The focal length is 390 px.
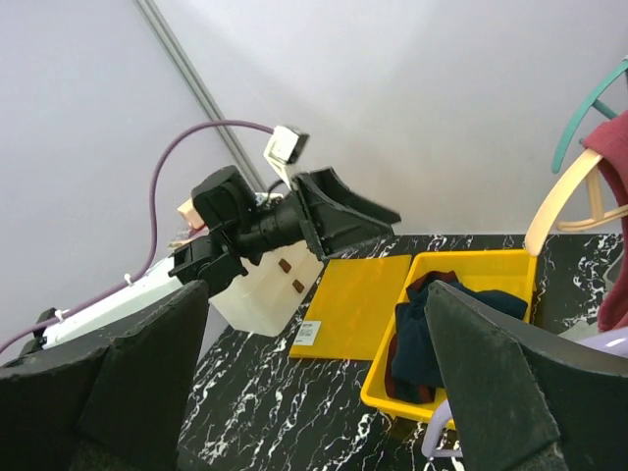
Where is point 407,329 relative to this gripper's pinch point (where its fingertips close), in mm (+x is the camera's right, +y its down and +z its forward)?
(160, 139, 529)

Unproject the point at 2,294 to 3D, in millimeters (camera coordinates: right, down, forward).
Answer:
(-612, 107, 737)

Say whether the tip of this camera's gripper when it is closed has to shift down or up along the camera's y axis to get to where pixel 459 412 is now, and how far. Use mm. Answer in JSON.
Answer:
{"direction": "down", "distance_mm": 32}

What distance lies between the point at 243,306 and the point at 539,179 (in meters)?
0.71

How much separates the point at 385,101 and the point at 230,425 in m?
0.77

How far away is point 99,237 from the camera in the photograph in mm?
869

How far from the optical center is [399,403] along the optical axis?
62.1 centimetres

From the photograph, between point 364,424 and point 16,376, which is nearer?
point 16,376

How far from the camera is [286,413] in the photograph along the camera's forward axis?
0.78 meters

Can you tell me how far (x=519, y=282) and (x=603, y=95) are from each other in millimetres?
357

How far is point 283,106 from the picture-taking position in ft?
3.15

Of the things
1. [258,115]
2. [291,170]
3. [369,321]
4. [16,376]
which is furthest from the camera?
[258,115]

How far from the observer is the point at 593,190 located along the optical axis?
11.90 inches

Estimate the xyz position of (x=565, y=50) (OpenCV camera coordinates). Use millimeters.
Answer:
(392, -300, 601)

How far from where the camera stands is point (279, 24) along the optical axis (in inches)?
31.97

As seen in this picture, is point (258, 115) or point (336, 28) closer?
point (336, 28)

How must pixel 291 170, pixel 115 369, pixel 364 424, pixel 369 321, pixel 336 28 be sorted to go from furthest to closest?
1. pixel 369 321
2. pixel 336 28
3. pixel 364 424
4. pixel 291 170
5. pixel 115 369

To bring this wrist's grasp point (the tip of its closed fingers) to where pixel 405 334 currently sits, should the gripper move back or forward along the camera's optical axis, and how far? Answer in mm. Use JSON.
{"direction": "forward", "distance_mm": 527}

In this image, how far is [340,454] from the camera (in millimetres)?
662

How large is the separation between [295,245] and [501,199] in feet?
1.66

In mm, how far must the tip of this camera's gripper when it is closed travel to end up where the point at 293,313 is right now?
879

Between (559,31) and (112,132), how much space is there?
2.983 ft

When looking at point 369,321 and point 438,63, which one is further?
point 369,321

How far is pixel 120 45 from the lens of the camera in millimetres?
901

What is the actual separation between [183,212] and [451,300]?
844mm

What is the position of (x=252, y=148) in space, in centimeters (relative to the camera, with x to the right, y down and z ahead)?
(-19.0, -26.5, 111.9)

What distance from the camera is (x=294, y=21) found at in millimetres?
790
